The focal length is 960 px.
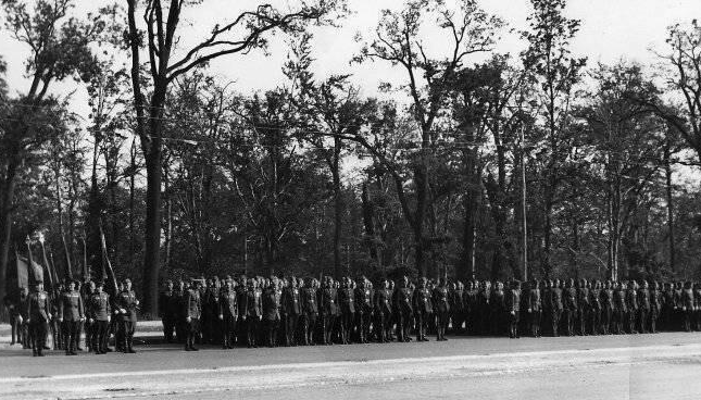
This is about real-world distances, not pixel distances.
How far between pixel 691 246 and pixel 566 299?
33.2 meters

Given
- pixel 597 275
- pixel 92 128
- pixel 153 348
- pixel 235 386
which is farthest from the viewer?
pixel 597 275

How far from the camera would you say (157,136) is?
29.3 meters

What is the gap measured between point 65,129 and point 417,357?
25.6m

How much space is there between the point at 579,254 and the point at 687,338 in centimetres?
1830

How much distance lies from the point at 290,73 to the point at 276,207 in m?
6.48

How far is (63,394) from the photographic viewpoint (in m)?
11.7

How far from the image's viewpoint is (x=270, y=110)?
40243 millimetres

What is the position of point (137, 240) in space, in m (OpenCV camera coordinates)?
(-10.93, 2.09, 49.59)

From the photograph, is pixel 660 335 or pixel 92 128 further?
pixel 92 128

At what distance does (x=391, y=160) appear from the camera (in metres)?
40.1

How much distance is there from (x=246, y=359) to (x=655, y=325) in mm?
17244

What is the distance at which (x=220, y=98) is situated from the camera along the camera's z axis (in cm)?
4106

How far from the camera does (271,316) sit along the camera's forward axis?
67.8 ft

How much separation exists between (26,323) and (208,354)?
394 centimetres

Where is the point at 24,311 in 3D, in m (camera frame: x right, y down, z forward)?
(-6.51, 2.22, 19.36)

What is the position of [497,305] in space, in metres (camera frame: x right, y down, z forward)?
(3.98, 2.88, 26.05)

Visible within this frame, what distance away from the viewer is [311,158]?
43.5 meters

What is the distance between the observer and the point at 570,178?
125ft

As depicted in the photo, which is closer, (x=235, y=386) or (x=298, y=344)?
(x=235, y=386)

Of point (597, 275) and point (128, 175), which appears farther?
point (597, 275)

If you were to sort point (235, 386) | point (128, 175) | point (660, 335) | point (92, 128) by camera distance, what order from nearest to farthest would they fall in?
point (235, 386) → point (660, 335) → point (92, 128) → point (128, 175)

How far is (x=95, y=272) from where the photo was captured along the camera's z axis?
90.4 ft
